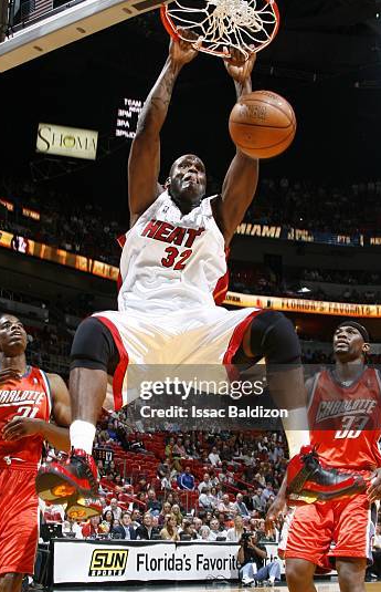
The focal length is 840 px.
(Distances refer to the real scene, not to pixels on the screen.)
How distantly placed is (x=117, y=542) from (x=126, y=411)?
6.89 metres

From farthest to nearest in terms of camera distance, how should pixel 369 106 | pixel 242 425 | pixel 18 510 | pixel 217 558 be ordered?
pixel 369 106 > pixel 242 425 > pixel 217 558 > pixel 18 510

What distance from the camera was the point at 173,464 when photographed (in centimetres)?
1670

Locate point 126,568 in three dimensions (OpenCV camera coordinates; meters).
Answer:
(-0.88, 3.75, 11.63)

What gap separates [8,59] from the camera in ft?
17.5

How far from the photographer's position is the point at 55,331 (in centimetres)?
2414

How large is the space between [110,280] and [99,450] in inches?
417

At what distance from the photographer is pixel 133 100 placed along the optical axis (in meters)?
25.0

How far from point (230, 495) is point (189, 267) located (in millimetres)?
13168

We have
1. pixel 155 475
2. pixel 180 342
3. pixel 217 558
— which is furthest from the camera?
pixel 155 475

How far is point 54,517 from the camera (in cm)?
1153

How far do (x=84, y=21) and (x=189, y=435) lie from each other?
15.7 m

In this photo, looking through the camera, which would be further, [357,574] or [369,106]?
[369,106]

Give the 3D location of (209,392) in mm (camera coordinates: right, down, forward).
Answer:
(93, 478, 4183)

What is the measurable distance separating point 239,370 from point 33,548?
1.90 m

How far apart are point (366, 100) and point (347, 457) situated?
25.0 metres

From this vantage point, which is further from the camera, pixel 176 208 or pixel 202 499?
pixel 202 499

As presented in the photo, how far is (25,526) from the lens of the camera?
4.97 metres

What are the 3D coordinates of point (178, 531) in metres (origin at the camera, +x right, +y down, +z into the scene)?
(-0.18, 3.51, 12.59)

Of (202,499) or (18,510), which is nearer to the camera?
(18,510)

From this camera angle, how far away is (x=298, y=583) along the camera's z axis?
16.7 feet

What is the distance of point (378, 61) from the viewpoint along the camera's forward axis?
23.6 metres

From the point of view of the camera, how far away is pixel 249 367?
3.96 m
